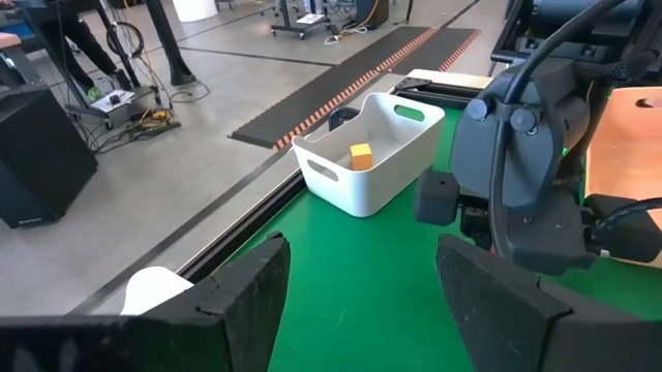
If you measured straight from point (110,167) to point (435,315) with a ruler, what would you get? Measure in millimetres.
That's roughly 2522 millimetres.
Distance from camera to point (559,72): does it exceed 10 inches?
no
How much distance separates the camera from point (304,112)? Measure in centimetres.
About 251.4 centimetres from the camera.
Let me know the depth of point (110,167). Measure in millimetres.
Depth: 2244 millimetres.
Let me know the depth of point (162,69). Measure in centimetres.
Somewhere near 340.2 centimetres.
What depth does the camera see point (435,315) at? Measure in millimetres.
Around 321 millimetres.
